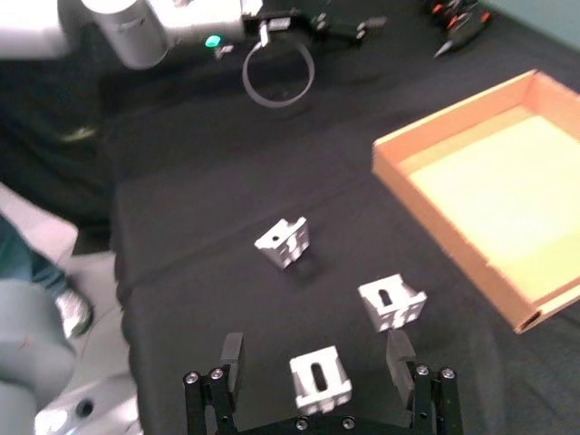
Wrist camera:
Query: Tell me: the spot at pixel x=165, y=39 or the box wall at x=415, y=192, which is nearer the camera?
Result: Should be the box wall at x=415, y=192.
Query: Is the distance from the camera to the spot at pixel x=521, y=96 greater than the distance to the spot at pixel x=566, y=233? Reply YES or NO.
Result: YES
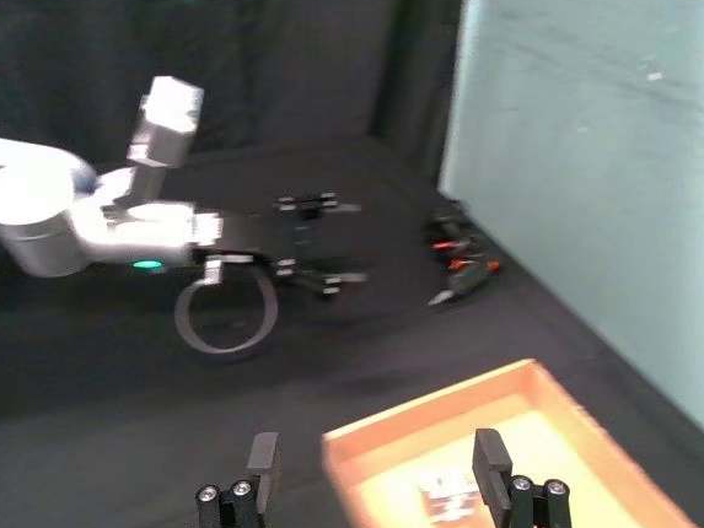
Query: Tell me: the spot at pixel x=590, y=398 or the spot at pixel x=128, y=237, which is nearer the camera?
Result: Should be the spot at pixel x=128, y=237.
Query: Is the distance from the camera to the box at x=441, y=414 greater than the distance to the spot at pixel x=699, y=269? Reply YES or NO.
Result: NO
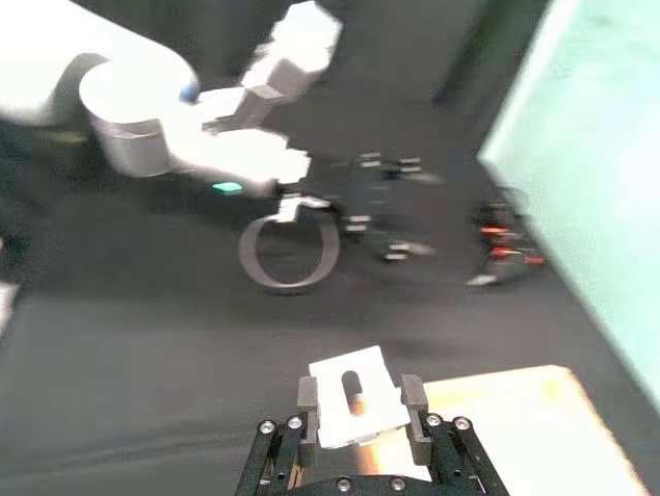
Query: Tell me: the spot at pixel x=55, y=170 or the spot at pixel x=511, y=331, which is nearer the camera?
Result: Should be the spot at pixel x=511, y=331.
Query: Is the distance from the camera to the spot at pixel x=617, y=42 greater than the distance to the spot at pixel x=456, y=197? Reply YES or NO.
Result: YES
